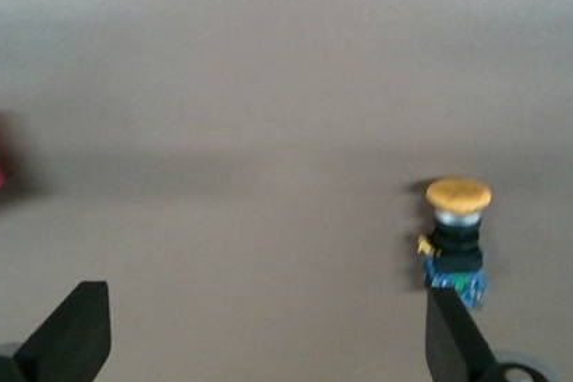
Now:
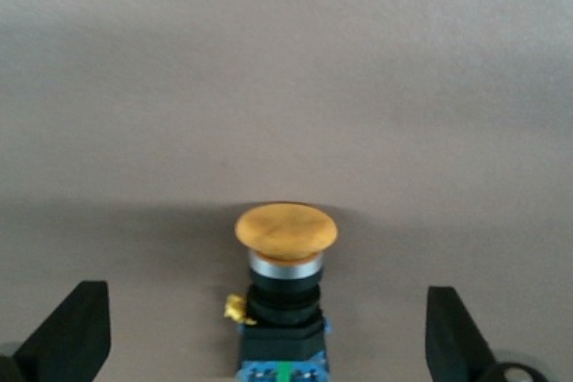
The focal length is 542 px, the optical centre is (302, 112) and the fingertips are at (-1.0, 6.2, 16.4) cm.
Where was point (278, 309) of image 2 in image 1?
[456, 242]
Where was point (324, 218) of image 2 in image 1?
[481, 187]
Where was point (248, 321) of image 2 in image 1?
[437, 250]
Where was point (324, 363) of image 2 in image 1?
[483, 276]
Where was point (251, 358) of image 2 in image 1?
[440, 272]
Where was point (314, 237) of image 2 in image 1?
[477, 200]
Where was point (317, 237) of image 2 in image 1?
[478, 200]
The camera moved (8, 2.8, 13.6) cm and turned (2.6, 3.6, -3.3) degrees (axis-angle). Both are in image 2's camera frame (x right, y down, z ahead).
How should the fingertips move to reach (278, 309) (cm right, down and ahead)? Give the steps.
In image 1: (456, 242)
Lens distortion: small
Without the rotation = (456, 242) rotated by (-2.6, -3.6, 3.3) degrees = (413, 274)
Disparity in x = 413 - 278 = 135 px
Pixels from centre = 413 - 302 = 111 px
Depth = (focal length * move right - pixels from centre * move ahead) / disparity = (542 * 8 - 111 * 13.6) / 135 = (4336 - 1509.6) / 135 = 2826.4 / 135 = 20.9 cm
Right of the camera = (x - centre x) * depth / focal length = (278 - 302) * 20.9 / 542 = -0.9 cm
Down from the camera = (y - centre y) * depth / focal length = (309 - 112) * 20.9 / 542 = 7.6 cm
Offset = (right, down, depth) - fingertips = (-0.9, 7.6, 20.9) - (-1.0, 6.2, 16.4) = (0.1, 1.4, 4.5) cm
If I closed now, would that point be between the fingertips? no
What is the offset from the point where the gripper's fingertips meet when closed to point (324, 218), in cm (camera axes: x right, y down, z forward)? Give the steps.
In image 1: (481, 187)
Lens distortion: small
Without the rotation = (481, 187) rotated by (-2.6, -3.6, 3.3) degrees = (440, 220)
Disparity in x = 440 - 324 = 116 px
Pixels from centre = 440 - 302 = 138 px
Depth = (focal length * move right - pixels from centre * move ahead) / disparity = (542 * 8 - 138 * 13.6) / 116 = (4336 - 1876.8) / 116 = 2459.2 / 116 = 21.2 cm
Right of the camera = (x - centre x) * depth / focal length = (324 - 302) * 21.2 / 542 = 0.9 cm
Down from the camera = (y - centre y) * depth / focal length = (218 - 112) * 21.2 / 542 = 4.1 cm
Offset = (right, down, depth) - fingertips = (0.9, 4.1, 21.2) - (-1.0, 6.2, 16.4) = (1.9, -2.1, 4.8) cm
If I closed now, would that point be between the fingertips? no
